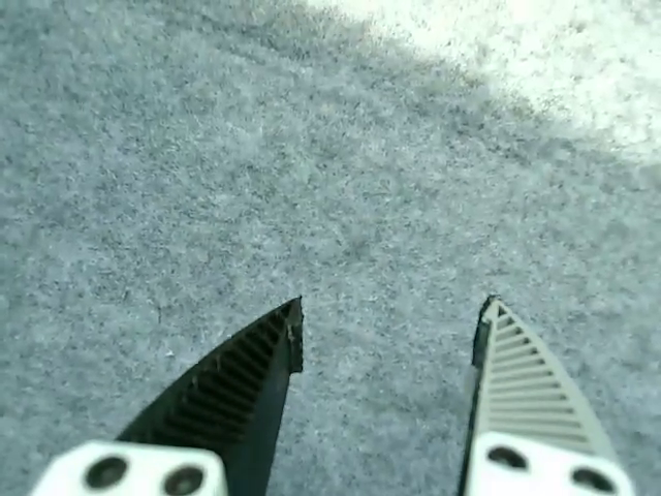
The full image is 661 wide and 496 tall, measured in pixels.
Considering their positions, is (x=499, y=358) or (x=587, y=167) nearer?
(x=499, y=358)

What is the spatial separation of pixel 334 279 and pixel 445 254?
38 mm

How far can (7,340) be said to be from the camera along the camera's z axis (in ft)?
0.522

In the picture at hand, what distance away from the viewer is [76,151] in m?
0.154

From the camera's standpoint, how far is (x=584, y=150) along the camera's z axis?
15.1 cm

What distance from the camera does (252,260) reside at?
0.155 metres

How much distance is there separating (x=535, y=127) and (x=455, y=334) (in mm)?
72

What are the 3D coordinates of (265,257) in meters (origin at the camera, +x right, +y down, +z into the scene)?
(-0.022, 0.003, 0.155)

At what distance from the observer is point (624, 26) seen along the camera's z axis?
14.8 centimetres

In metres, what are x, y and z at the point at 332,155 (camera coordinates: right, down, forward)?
(0.000, -0.030, 0.152)

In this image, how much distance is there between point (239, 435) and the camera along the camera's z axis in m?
0.085

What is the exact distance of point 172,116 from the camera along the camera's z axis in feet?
0.501

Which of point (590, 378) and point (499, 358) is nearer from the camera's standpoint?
point (499, 358)

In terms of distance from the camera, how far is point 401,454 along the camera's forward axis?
0.159 meters

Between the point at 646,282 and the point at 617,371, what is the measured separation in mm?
31

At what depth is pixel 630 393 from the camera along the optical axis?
0.156 metres

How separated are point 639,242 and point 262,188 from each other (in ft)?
0.408

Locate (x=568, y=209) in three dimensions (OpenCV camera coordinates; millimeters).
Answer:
(77, -13, 152)

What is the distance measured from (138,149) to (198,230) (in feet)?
0.108

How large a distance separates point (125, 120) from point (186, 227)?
0.040 m

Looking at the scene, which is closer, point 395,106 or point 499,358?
point 499,358
